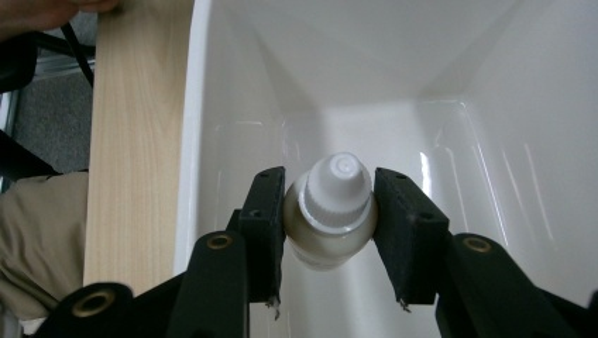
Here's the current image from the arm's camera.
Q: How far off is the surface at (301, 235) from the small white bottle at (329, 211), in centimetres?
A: 1.4 cm
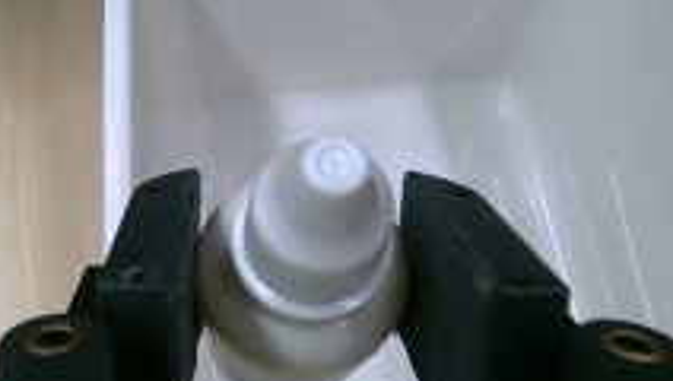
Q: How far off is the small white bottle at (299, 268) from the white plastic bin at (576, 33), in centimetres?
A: 23.3 cm
